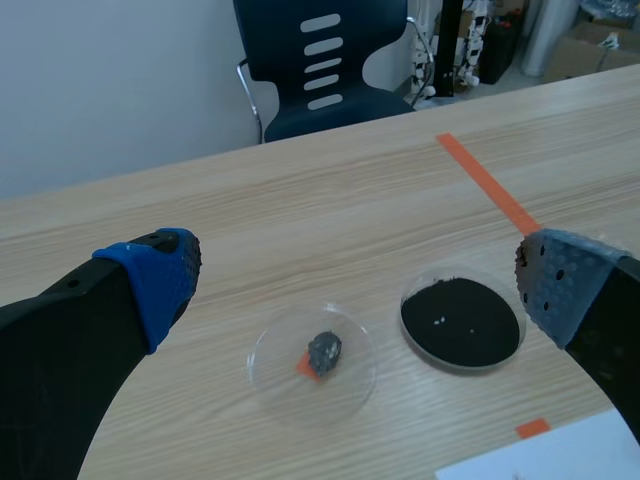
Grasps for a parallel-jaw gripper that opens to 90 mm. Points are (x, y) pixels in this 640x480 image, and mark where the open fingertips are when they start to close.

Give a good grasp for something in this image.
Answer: [[304, 342], [346, 376]]

